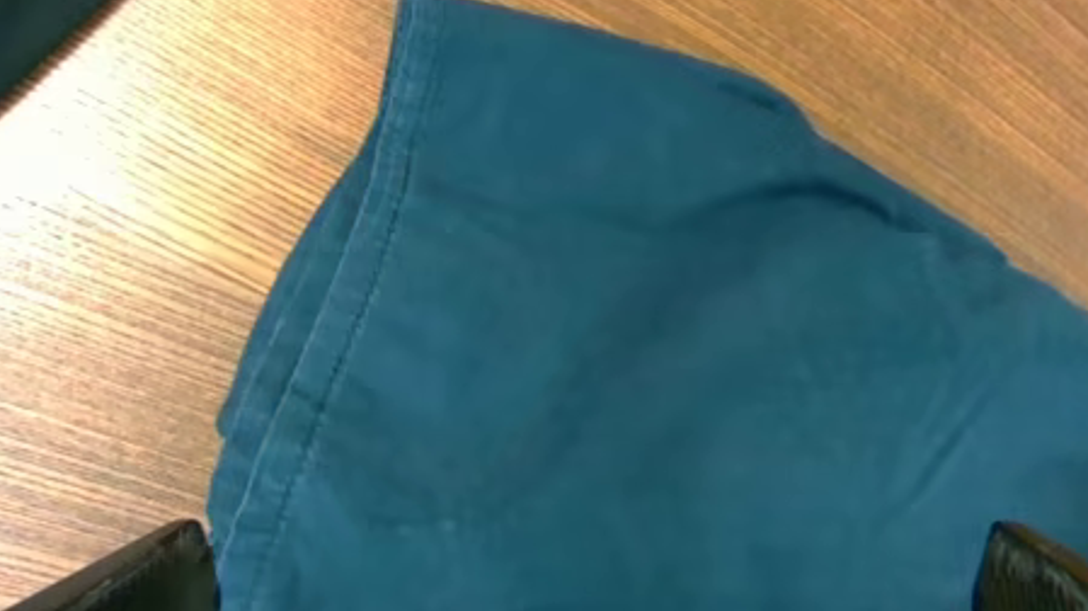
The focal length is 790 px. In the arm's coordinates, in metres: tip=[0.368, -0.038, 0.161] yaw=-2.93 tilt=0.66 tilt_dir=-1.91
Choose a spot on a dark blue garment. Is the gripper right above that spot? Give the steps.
Dark blue garment: at (657, 398)
Spot straight below the gripper: (400, 430)
Offset right in the image: about 0.093 m
Offset up in the image: about 0.009 m
Image right, in the arm's axes = (cos(yaw), sin(yaw)) = (cos(-2.93), sin(-2.93)) = (-0.978, -0.210)
Image up, in the arm's axes = (-sin(yaw), cos(yaw)) = (0.210, -0.978)
Move = offset right * image right + offset up * image up = 0.093 * (-0.978, -0.210) + 0.009 * (0.210, -0.978) = (-0.089, -0.028) m
New position = tip + move = (0.368, -0.038) + (-0.089, -0.028) = (0.279, -0.066) m
Distance to move = sqrt((-0.089)^2 + (-0.028)^2) = 0.093 m
Lined up (within 0.02 m)? 0.093 >= 0.02, so no
